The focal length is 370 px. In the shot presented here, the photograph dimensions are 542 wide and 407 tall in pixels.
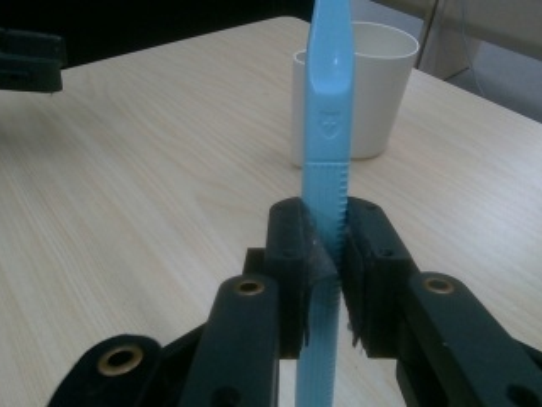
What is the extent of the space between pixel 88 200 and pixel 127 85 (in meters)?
0.184

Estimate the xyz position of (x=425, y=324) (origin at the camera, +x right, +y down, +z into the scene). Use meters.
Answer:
(0.026, 0.020, 0.060)

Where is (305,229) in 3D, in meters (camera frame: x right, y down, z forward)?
(0.008, 0.006, 0.084)

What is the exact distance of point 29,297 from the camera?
0.757ft

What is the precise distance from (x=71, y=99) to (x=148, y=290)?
264 millimetres

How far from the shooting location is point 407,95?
427 mm

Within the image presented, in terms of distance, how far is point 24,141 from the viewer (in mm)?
341

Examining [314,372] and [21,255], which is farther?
[21,255]

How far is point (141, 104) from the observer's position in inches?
15.40

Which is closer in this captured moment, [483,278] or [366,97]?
[483,278]

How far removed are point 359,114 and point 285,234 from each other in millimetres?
244

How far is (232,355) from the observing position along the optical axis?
2.09 inches

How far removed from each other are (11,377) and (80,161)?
0.180 metres

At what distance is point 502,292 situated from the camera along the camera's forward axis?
0.784 ft

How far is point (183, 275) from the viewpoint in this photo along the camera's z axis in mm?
243

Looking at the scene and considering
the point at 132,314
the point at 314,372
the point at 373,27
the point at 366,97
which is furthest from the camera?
the point at 373,27

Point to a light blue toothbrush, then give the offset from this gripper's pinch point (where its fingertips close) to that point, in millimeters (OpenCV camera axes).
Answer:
(326, 128), offset (-3, -22, -34)

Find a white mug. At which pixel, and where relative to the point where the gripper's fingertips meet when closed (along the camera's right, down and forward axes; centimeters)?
(370, 90), offset (6.3, -9.5, 17.2)

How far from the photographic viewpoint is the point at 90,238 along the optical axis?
0.866ft
